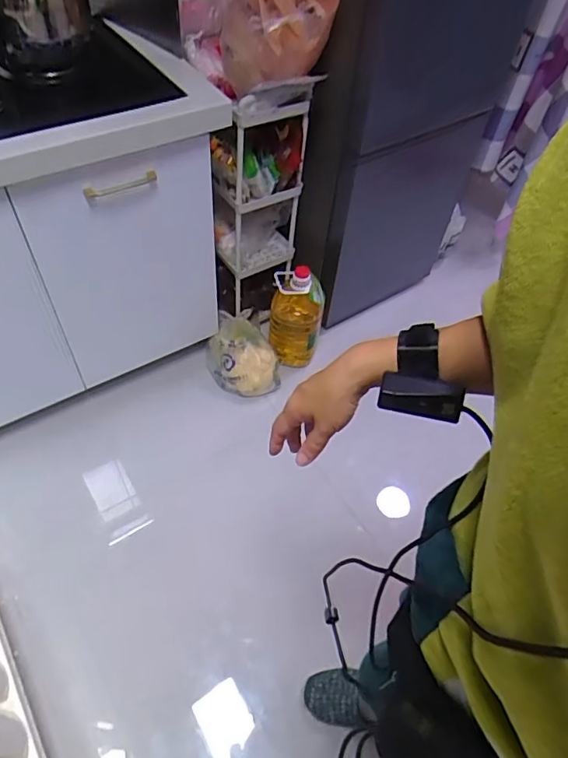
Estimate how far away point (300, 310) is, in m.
1.494
